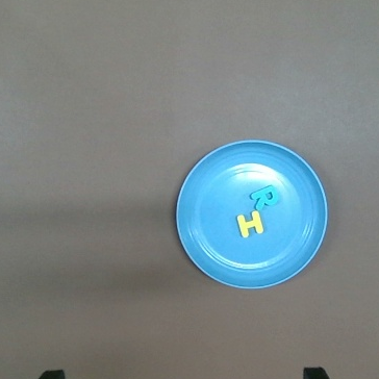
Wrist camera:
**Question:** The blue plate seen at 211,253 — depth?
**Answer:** Approximately 55 cm.

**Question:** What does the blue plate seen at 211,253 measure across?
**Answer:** Approximately 20 cm.

